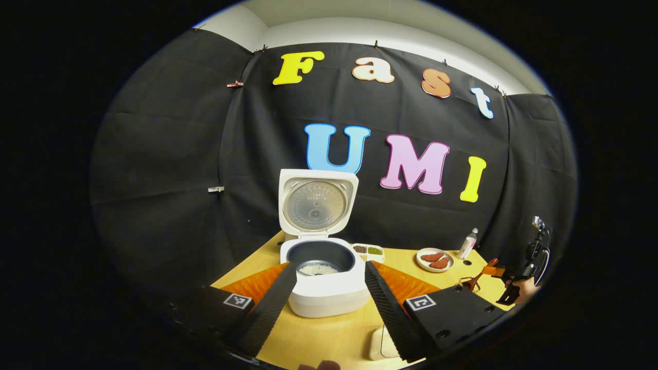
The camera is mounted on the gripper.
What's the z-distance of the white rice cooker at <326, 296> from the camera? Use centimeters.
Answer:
25.9
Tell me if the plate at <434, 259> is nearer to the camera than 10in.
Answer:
no
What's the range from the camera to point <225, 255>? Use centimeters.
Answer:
84.8
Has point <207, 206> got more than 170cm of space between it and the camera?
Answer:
no
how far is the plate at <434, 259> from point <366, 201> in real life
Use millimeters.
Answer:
481
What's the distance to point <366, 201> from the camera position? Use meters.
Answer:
0.800
